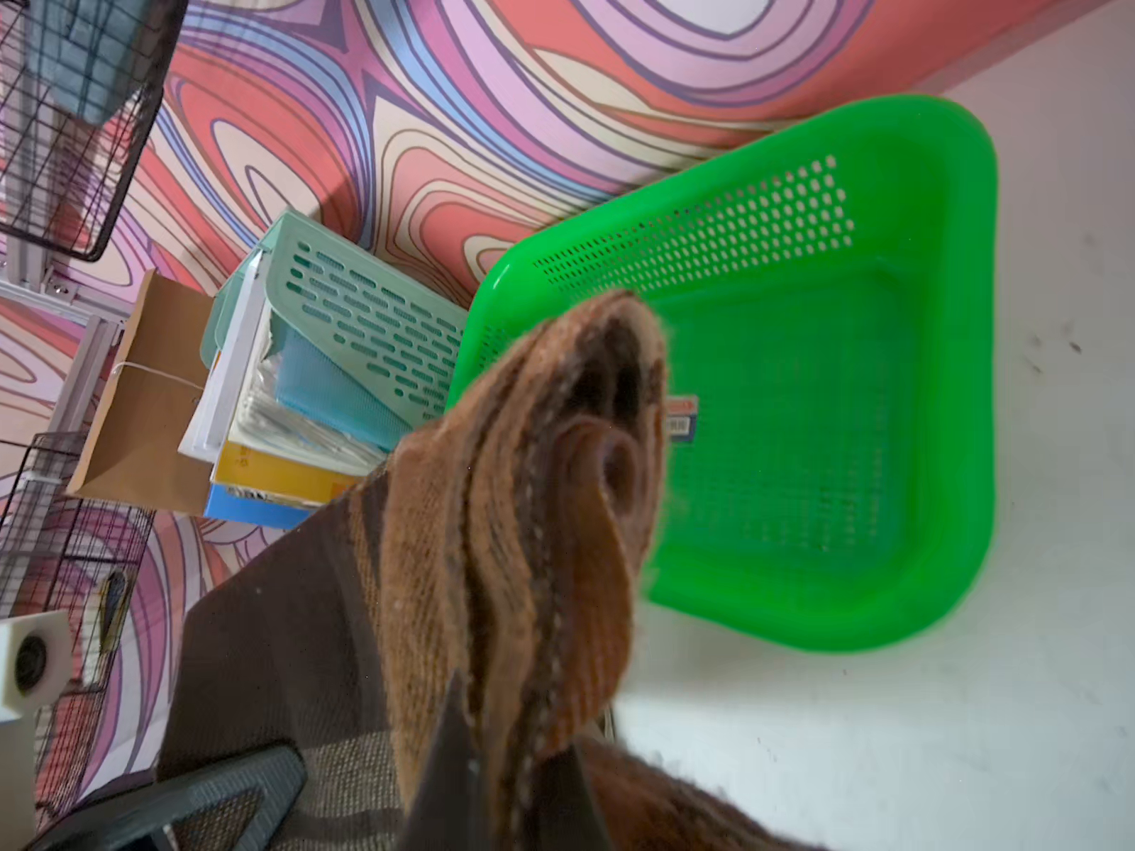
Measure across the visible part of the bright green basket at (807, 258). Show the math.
True size ≈ 27.4 cm
Edge pixels: (720, 622), (724, 156)
Size in pixels = √((724 - 720)² + (622 - 156)²) = 466 px
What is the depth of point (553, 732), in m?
0.068
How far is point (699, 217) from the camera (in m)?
0.349
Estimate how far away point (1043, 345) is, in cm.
25.4
